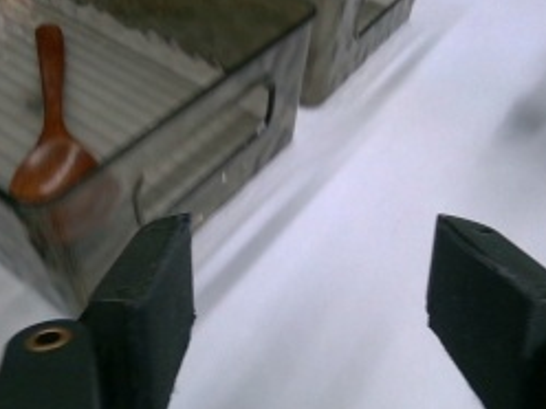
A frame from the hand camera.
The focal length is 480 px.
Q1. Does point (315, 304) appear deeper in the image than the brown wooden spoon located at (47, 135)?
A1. no

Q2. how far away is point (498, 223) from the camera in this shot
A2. around 24.6 cm

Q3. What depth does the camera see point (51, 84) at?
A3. around 27.2 cm

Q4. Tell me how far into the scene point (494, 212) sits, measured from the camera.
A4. around 25.1 cm

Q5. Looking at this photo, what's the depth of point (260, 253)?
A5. around 22.0 cm

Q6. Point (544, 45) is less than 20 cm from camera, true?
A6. no

